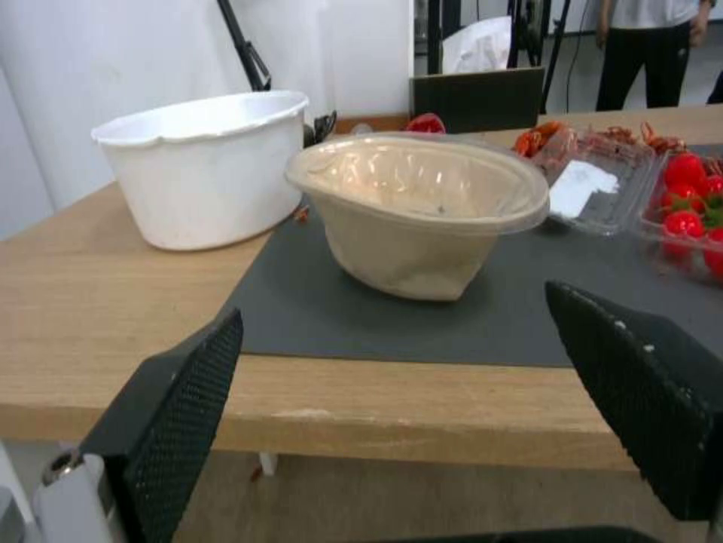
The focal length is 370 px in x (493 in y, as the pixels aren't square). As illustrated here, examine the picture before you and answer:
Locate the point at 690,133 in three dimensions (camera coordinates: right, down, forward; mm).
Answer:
(527, -175, 581)

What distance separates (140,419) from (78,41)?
3.287 feet

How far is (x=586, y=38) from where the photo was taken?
7.542ft

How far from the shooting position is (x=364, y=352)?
0.789 ft

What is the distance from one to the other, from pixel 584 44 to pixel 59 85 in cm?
269.4

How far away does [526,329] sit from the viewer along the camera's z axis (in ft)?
0.80

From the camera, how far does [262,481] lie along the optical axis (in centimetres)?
109.9

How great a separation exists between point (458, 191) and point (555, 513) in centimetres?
93.0

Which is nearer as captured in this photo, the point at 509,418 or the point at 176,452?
the point at 176,452

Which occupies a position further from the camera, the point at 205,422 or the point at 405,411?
the point at 405,411

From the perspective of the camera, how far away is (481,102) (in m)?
0.65

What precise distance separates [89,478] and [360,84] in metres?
0.74

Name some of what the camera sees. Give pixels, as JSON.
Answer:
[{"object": "lidded beige bowl", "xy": [419, 207]}]

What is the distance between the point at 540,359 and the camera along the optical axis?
0.734ft

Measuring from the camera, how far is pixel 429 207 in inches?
12.63

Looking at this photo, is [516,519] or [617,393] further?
[516,519]

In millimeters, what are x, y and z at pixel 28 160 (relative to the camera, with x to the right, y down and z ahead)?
(-765, -205, 839)

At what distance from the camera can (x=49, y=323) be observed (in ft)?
0.98
